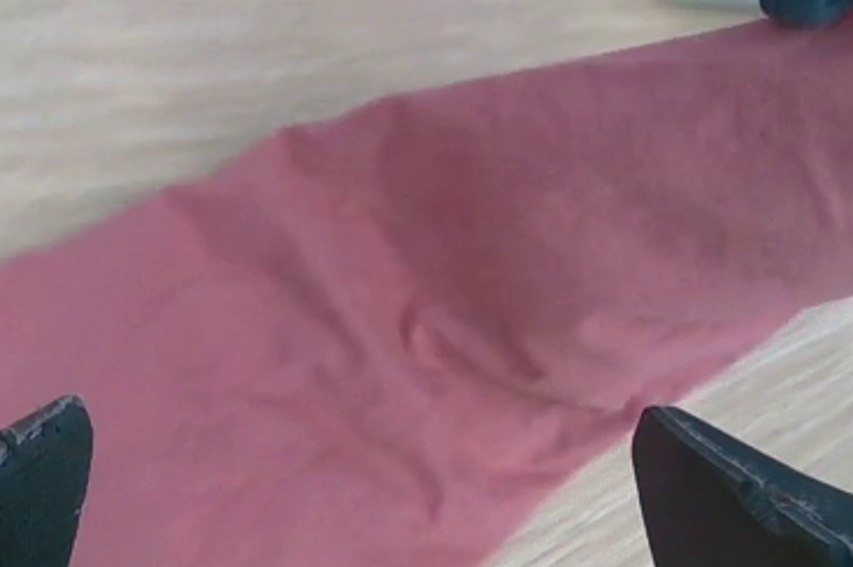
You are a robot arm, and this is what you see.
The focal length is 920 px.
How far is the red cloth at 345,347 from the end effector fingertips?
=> The distance separating the red cloth at 345,347 from the fingertips is 22.0 cm.
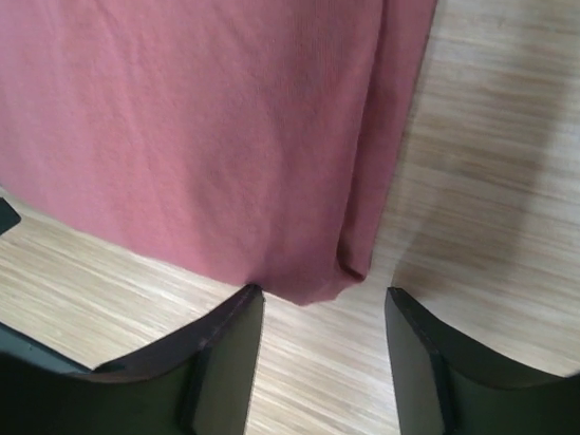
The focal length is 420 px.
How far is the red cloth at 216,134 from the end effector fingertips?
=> The distance separating the red cloth at 216,134 from the fingertips is 6.5 cm.
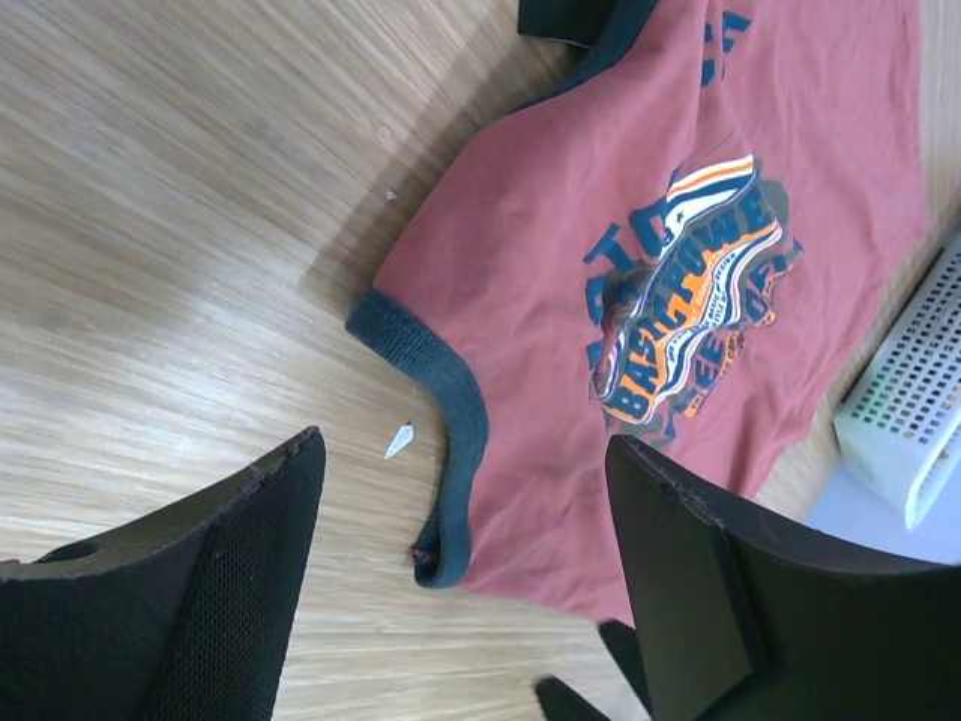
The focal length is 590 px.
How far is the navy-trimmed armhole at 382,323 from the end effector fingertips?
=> The distance separating the navy-trimmed armhole at 382,323 from the fingertips is 5.3 cm.
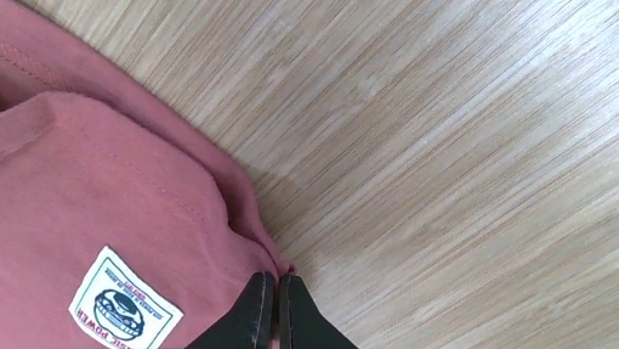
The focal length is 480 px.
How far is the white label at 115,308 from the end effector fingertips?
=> The distance separating the white label at 115,308 from the fingertips is 7.4 cm.
